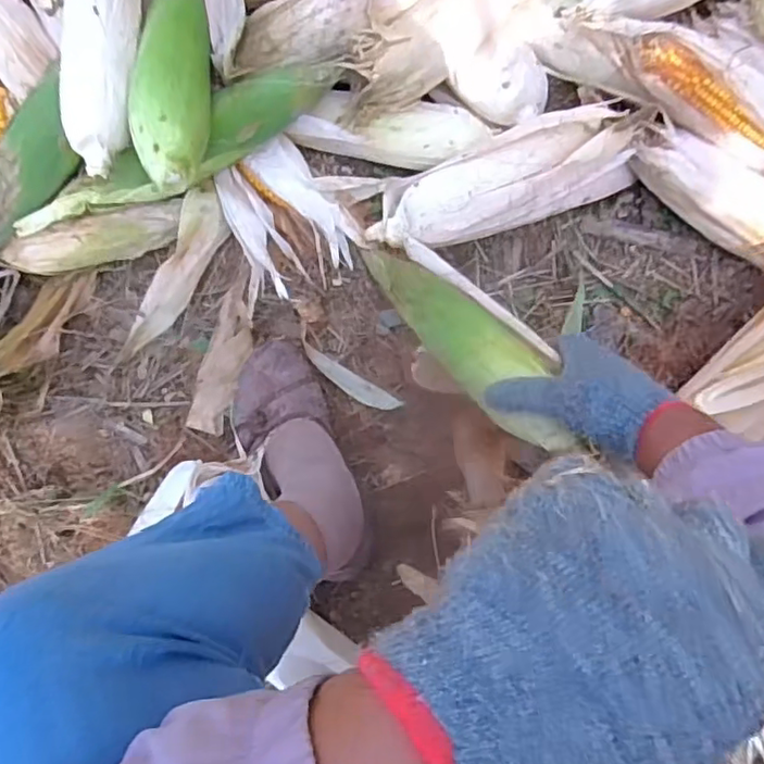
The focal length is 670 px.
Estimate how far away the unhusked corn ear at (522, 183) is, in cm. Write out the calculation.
Endpoints: (368, 228), (639, 134)
Actual span ~ 26.3 cm
Span in pixels = sqrt((639 - 368)**2 + (228 - 134)**2) = 287 px
Depth = focal length * actual span / span in pixels = 670 * 26.3 / 287 = 61.4 cm
